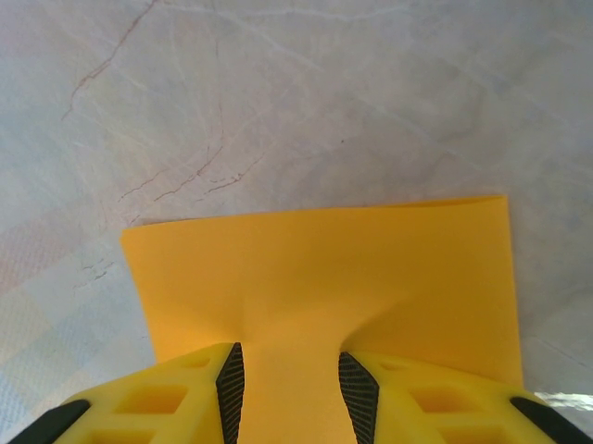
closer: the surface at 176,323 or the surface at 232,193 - The surface at 232,193
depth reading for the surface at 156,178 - 9 centimeters
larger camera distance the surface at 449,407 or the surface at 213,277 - The surface at 213,277
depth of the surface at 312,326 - 9 centimeters
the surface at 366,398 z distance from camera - 8 centimeters
